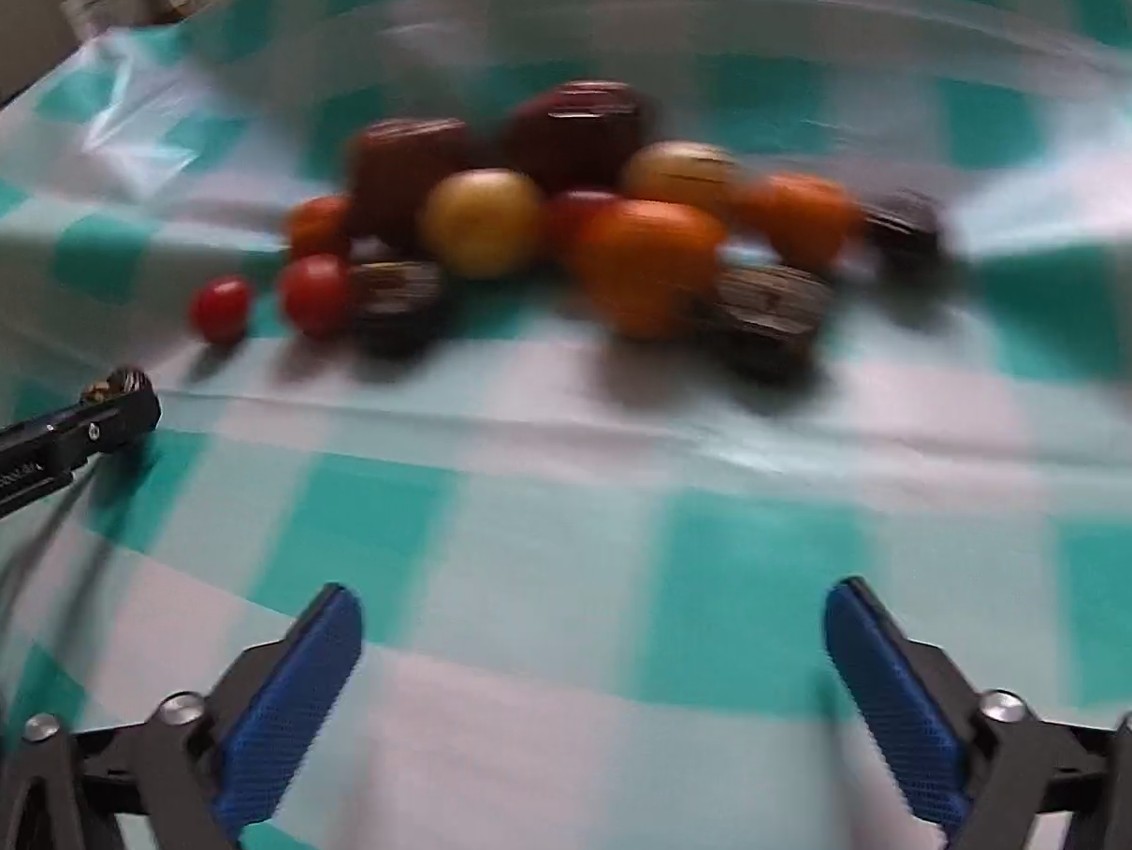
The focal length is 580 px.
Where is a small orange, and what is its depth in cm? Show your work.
Pixel: (647, 256)
Opposite edges: (575, 254), (713, 283)
Apparent size = √((713 − 575)² + (283 − 254)²) = 141 px
Physical size ≈ 4.1 cm
Depth = focal length × physical size / apparent size = 580 × 4.1 / 141 = 16.9 cm
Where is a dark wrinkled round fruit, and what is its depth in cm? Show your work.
Pixel: (767, 312)
Opposite edges: (713, 304), (816, 337)
Apparent size = √((816 − 713)² + (337 − 304)²) = 108 px
Physical size ≈ 3.1 cm
Depth = focal length × physical size / apparent size = 580 × 3.1 / 108 = 16.6 cm
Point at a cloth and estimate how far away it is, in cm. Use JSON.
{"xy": [595, 784], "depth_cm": 9.9}
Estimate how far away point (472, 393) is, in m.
0.176
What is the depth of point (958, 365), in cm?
15.6
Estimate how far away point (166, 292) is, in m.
0.222
